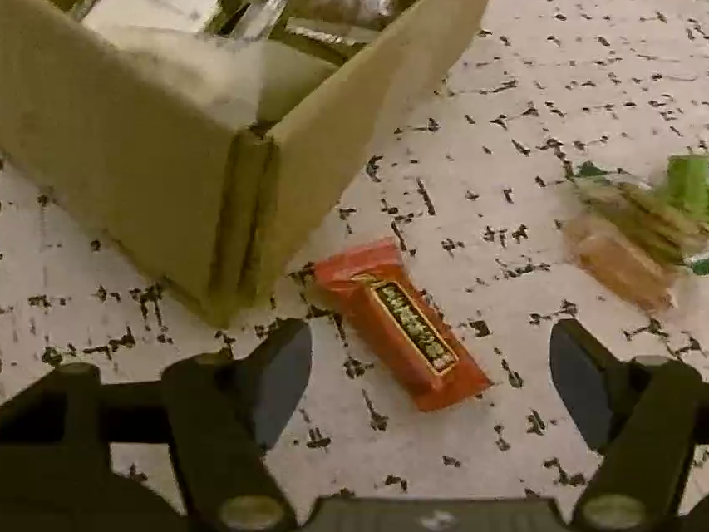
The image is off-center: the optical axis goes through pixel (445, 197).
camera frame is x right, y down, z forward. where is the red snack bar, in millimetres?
(-20, 35, 201)

